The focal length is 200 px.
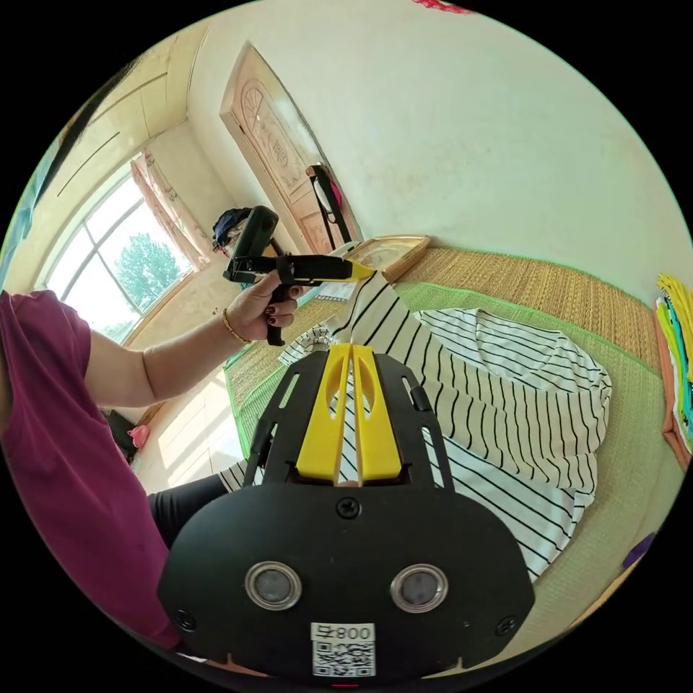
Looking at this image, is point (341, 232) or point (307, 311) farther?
point (341, 232)

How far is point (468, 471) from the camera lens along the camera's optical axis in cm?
23.2

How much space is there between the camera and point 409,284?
24.78 inches

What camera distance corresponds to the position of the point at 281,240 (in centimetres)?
188.2

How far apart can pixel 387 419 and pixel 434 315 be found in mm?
473

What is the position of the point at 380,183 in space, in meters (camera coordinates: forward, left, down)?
(0.692, -0.148, -0.719)

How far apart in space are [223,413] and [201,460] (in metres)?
0.50

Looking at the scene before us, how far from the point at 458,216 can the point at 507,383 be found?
61.4 centimetres

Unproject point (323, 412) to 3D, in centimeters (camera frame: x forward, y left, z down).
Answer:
(7.7, 0.9, 2.4)

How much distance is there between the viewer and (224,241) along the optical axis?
5.148ft

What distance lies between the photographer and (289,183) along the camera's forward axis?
1.19 meters

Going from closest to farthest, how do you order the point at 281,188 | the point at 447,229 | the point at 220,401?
the point at 447,229 < the point at 281,188 < the point at 220,401

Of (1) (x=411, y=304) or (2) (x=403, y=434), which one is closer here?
(2) (x=403, y=434)

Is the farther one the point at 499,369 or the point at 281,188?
the point at 281,188

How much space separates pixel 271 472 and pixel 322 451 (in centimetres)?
1.9

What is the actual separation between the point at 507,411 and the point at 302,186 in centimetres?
160.6

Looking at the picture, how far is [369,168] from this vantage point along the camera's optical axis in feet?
2.17

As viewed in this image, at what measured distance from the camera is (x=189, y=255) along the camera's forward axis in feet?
6.29

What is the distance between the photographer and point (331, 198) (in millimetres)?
911

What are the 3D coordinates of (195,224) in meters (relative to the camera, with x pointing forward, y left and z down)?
(1.814, 1.888, -1.583)

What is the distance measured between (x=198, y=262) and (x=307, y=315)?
2.37m

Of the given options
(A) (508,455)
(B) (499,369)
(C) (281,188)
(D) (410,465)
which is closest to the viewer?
(D) (410,465)

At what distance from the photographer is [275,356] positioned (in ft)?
2.16
